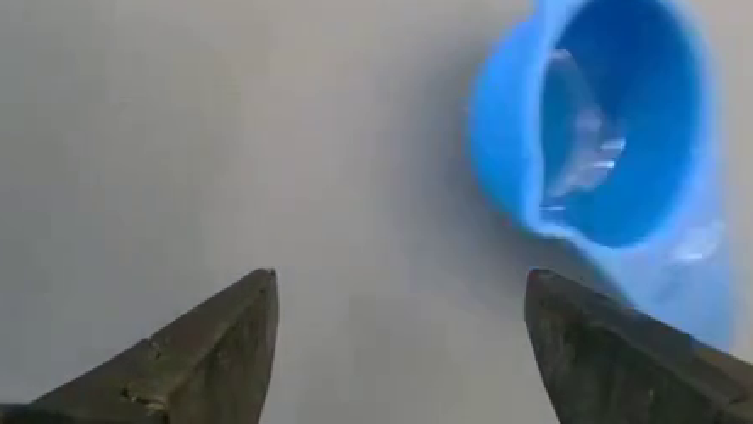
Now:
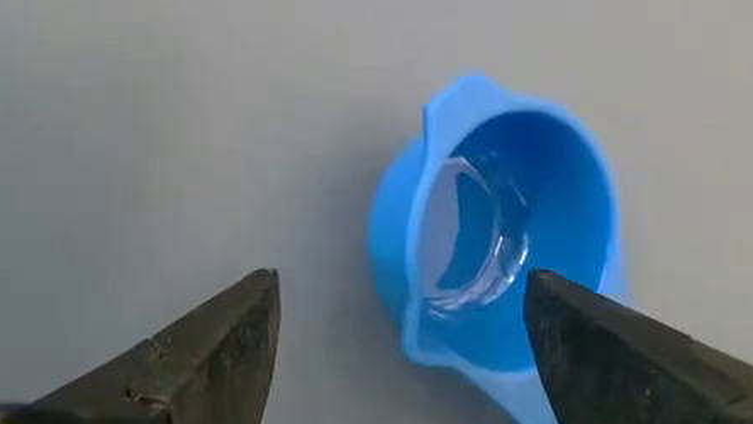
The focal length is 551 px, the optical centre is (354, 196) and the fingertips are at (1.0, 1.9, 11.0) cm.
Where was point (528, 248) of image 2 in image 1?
[625, 137]
